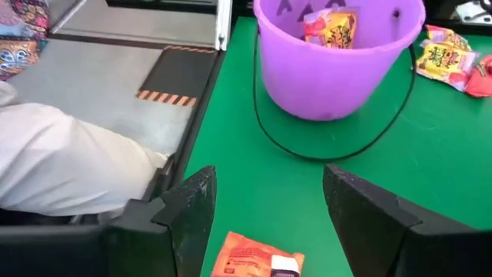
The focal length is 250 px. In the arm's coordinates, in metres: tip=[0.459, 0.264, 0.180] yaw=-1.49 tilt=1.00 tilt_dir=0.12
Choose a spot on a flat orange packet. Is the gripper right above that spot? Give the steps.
Flat orange packet: pixel (257, 258)
Going straight down, the gripper lands at: (266, 254)
Gap right in the image ≈ -0.008 m
Gap up in the image ≈ -0.003 m
Image right, in the arm's axes = (cos(yaw), sin(yaw)) = (cos(-1.49), sin(-1.49)) = (0.081, -0.997)
Image up, in the arm's axes = (-sin(yaw), cos(yaw)) = (0.997, 0.081)
Move = gap right × image right + gap up × image up = -0.008 × (0.081, -0.997) + (-0.003) × (0.997, 0.081) = (-0.004, 0.008) m
Target = tip + move = (0.459, 0.264) + (-0.004, 0.008) = (0.455, 0.272) m
Distance to move = √((-0.004)² + 0.008²) = 0.009 m
Lined up (within 0.02 m)? 0.009 < 0.02, so yes
